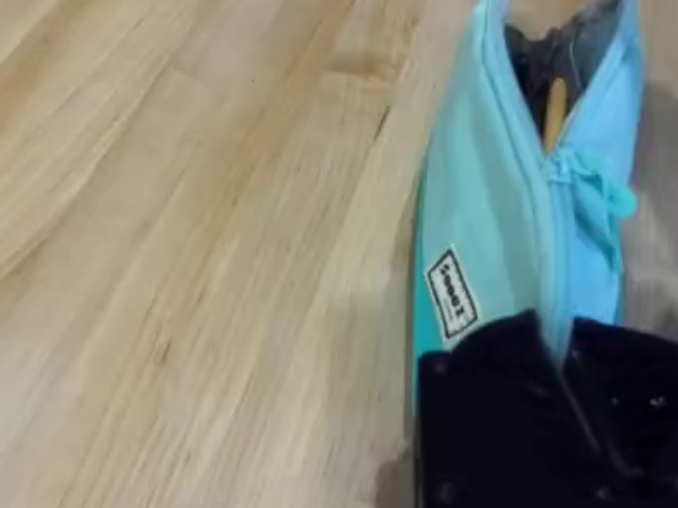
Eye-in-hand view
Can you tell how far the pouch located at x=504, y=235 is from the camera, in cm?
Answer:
21.3 cm
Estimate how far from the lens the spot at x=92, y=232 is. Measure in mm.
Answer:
331 mm
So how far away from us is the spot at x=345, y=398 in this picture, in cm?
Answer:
27.6 cm
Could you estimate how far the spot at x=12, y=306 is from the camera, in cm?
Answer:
30.9 cm
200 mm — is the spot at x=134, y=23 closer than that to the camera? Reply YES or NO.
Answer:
NO
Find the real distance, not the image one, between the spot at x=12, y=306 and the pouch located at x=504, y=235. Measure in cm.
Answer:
23.0 cm
